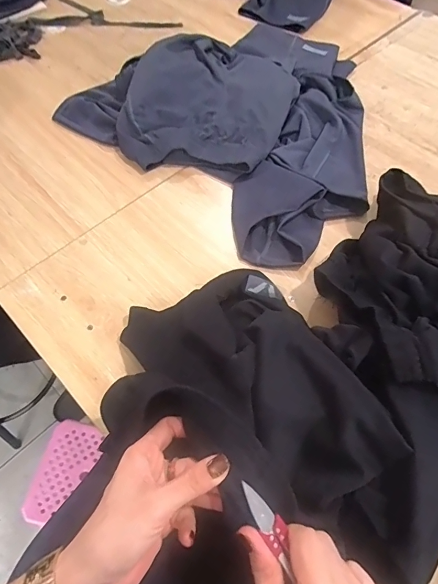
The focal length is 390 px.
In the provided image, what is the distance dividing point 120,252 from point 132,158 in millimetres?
210

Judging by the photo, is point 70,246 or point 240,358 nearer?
point 240,358

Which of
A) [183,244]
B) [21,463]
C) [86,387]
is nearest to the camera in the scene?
[86,387]

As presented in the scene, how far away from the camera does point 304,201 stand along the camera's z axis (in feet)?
2.011

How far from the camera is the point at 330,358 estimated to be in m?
0.427

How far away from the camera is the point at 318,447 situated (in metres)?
0.393

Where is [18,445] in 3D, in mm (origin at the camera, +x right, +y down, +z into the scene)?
(-606, 464, 1186)

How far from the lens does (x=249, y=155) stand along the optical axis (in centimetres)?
66.8

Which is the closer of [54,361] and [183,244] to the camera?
[54,361]

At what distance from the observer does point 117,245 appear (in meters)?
0.615

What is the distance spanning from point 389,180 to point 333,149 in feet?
0.461

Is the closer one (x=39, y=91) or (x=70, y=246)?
(x=70, y=246)

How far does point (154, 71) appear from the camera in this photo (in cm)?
69.0

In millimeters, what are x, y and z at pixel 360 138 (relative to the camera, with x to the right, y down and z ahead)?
(254, -277, 707)

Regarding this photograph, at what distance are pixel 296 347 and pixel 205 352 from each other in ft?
0.349

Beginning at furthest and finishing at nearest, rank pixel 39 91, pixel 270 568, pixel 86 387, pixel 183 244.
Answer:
1. pixel 39 91
2. pixel 183 244
3. pixel 86 387
4. pixel 270 568

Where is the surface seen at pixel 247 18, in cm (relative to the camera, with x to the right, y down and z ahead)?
(6.9, -66.0, 94.9)

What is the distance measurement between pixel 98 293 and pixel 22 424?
855 mm

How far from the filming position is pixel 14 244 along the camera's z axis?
2.034ft

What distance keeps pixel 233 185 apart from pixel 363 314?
33.2 centimetres

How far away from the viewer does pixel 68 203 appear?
66.6 centimetres

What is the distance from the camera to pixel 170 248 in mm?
611
